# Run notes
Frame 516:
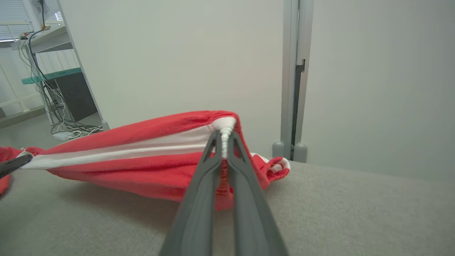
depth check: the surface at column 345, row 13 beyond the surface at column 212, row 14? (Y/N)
N.
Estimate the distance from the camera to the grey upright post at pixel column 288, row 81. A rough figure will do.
50 cm.
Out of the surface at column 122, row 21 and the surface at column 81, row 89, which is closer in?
The surface at column 122, row 21.
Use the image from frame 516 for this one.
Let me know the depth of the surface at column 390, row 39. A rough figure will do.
37 cm.
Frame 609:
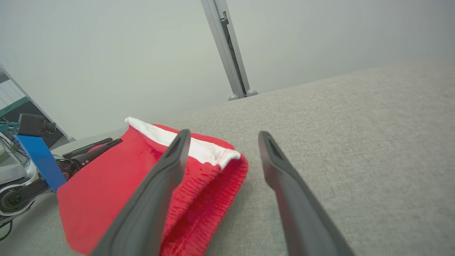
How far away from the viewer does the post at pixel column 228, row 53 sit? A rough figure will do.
56 cm.
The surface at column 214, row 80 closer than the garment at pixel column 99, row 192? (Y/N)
N.
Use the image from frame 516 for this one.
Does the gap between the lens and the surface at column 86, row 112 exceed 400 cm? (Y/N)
N.
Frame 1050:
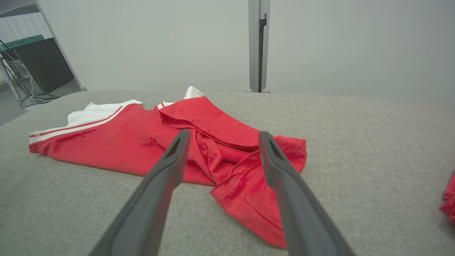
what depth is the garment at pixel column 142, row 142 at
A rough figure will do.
24 cm.
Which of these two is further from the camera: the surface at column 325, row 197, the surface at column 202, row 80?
The surface at column 202, row 80.
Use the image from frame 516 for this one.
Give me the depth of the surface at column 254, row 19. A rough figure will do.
47 cm.
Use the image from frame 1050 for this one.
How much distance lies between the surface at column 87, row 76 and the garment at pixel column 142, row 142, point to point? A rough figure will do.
95 cm.
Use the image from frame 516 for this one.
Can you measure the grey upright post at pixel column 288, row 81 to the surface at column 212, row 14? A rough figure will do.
30 cm.
